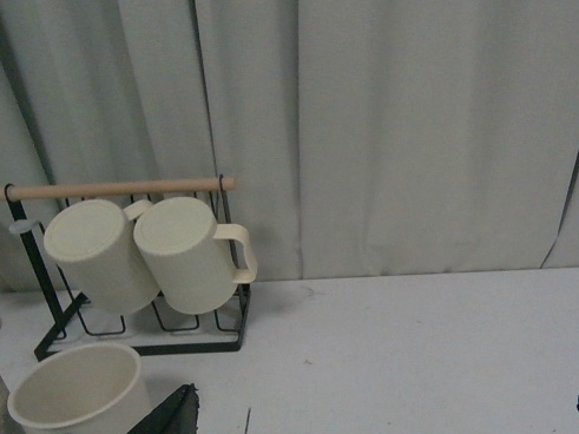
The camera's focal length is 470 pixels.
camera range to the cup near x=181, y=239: 42.5 cm
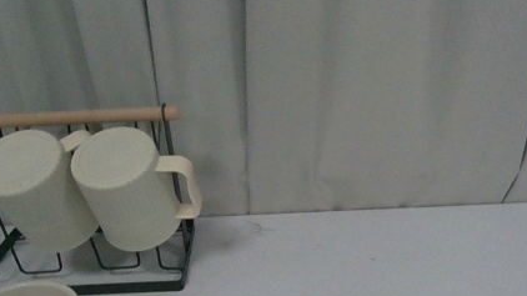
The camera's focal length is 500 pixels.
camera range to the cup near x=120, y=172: 42.5 cm
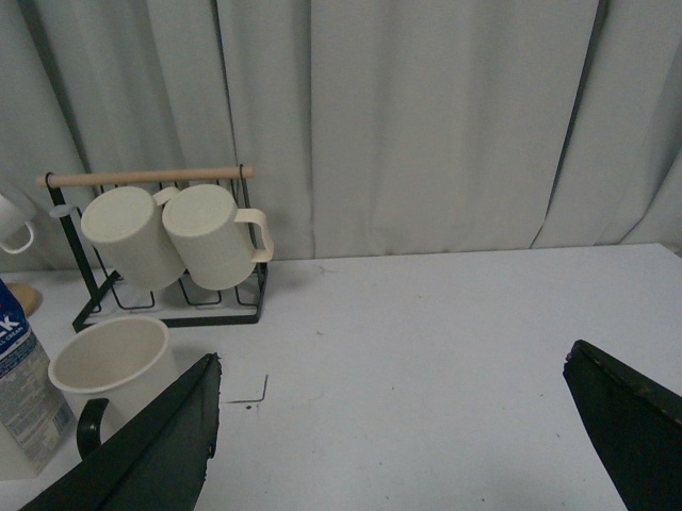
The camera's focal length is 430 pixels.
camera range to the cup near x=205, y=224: 42.5 cm
